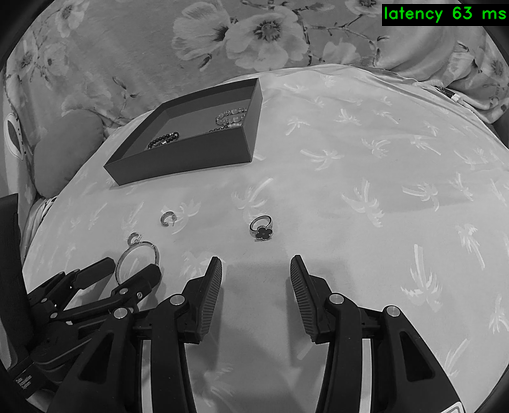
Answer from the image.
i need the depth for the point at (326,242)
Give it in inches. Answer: 5.7
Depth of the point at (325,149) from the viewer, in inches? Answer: 8.6
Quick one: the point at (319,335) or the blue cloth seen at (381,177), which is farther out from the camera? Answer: blue cloth seen at (381,177)
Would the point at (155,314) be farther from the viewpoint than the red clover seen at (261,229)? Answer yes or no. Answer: No
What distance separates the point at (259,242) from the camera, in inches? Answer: 6.3
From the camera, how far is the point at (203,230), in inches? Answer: 7.1
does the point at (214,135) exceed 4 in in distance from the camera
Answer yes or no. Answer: Yes
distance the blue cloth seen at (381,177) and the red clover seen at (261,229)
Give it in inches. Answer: 5.4
